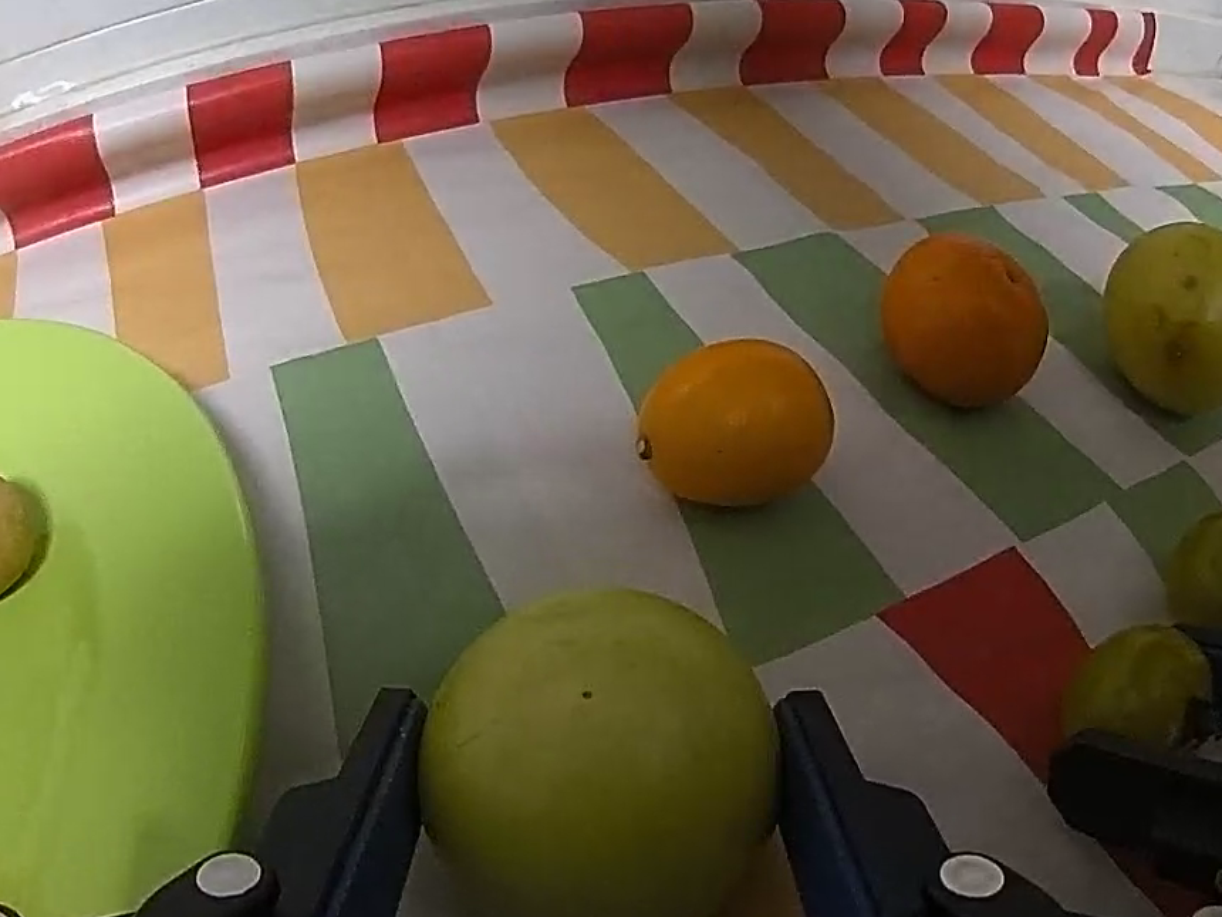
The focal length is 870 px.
If this photo were rotated a quarter turn counterclockwise, would the large green fruit at x=596, y=768 end up below or above the yellow-green fruit at x=1182, y=320?
below
If this image were shown on a transparent display and viewed from its back, is the yellow-green fruit at x=1182, y=320 to the right or left of the orange oval fruit at x=735, y=422?
left
Taking image rows numbered from the bottom, is the row of the large green fruit at x=596, y=768 minus the row of the orange oval fruit at x=735, y=422 negative or positive?
negative
